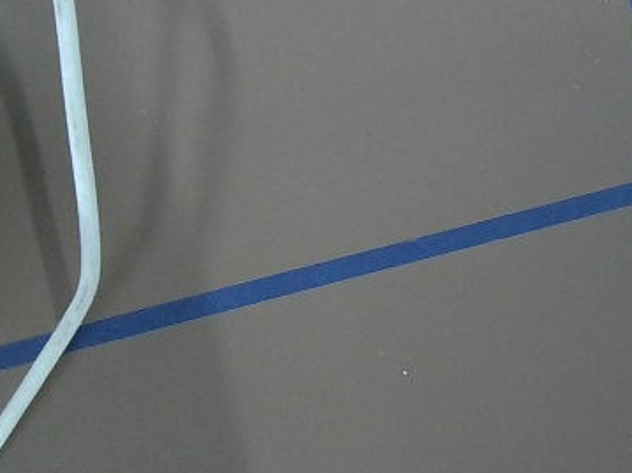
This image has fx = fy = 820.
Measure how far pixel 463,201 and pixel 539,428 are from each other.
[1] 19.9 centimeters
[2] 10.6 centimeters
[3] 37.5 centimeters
2
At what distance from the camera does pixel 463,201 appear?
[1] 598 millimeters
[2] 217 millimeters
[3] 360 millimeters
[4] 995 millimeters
3
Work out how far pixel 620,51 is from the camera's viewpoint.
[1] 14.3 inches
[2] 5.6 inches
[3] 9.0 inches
1
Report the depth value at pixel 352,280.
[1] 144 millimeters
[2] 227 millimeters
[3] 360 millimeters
3
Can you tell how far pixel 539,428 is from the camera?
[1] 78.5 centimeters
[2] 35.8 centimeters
2
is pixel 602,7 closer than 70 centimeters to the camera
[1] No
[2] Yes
2
